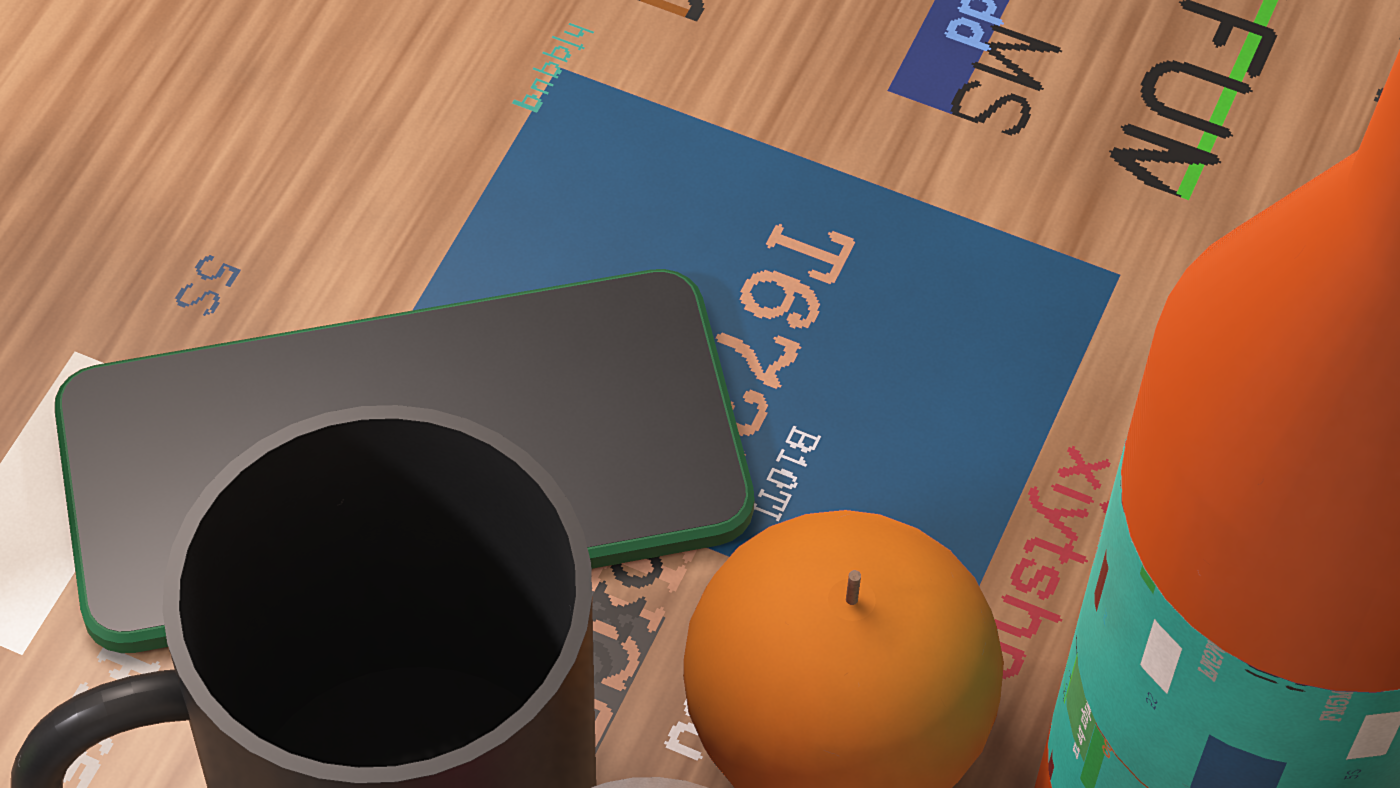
the point at (156, 383) depth: 71 cm
the point at (957, 447) depth (from camera): 72 cm
camera depth of the point at (884, 134): 76 cm
estimated depth of the point at (357, 399): 71 cm
the point at (834, 389) distance to camera: 72 cm
